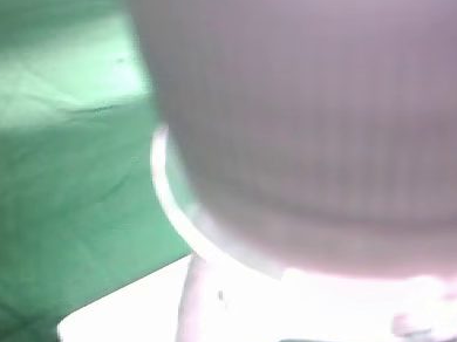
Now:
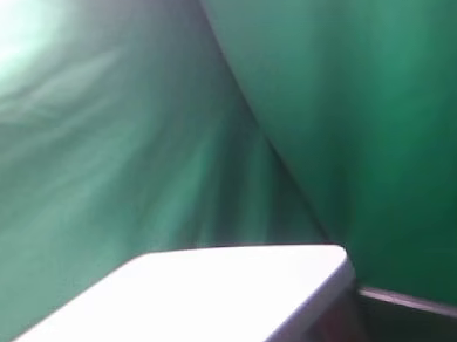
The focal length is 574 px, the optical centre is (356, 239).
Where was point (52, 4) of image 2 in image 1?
out of view
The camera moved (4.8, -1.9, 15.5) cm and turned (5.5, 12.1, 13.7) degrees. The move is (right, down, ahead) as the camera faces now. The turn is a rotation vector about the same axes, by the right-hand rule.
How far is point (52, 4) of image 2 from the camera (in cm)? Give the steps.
Same point in image 1: out of view, so can't triangulate
Depth ≈ 44.1 cm
